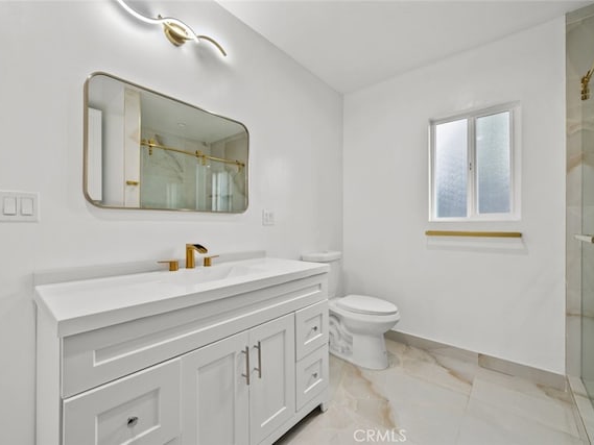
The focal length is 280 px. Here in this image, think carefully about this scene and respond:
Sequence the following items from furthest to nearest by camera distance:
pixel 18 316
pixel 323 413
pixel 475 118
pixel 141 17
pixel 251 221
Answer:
pixel 475 118 > pixel 251 221 > pixel 323 413 > pixel 141 17 > pixel 18 316

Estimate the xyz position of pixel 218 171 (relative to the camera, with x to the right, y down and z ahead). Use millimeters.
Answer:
(-465, -301, 1658)

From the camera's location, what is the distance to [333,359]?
215 centimetres

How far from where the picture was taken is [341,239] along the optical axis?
2.77 meters

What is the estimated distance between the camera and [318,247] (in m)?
2.46

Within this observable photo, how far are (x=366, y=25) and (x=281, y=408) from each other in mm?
2266

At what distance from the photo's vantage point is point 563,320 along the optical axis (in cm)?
183

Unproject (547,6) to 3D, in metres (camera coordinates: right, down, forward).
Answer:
(1.49, -1.29, 1.76)

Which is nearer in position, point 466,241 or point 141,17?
point 141,17

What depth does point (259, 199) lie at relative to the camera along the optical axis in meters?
1.92

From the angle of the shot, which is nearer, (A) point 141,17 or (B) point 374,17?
(A) point 141,17

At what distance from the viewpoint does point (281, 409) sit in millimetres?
1274

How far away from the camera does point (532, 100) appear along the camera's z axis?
1.93 metres

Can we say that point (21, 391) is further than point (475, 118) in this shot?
No

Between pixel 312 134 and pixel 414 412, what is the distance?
6.65 feet

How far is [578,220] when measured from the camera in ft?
5.85

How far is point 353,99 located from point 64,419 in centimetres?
287

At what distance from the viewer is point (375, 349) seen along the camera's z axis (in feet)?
6.62

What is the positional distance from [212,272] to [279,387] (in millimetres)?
619

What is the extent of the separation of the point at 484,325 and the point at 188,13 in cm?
275

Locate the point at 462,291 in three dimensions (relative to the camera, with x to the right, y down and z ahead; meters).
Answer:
(1.24, 0.52, 2.18)

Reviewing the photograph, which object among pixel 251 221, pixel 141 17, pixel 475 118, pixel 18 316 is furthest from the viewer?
pixel 475 118

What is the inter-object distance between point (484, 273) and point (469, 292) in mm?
179
